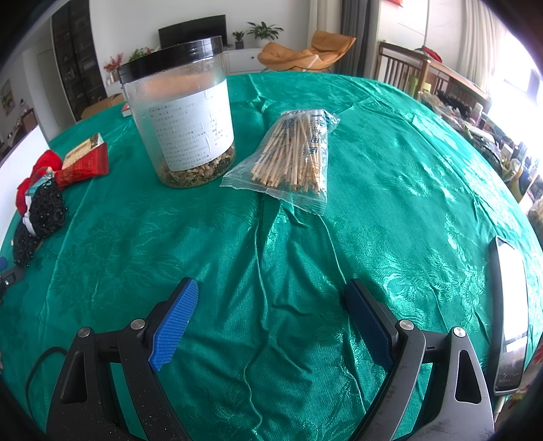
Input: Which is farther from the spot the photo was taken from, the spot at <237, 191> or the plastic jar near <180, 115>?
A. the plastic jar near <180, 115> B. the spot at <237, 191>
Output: B. the spot at <237, 191>
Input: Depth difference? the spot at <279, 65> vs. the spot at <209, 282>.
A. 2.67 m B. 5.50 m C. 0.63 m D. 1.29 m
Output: D. 1.29 m
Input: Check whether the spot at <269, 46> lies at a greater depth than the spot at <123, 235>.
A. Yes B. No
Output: A. Yes
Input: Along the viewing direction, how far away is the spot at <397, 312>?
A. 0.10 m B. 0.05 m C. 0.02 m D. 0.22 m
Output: A. 0.10 m
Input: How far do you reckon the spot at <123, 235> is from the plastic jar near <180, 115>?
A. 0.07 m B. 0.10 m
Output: B. 0.10 m
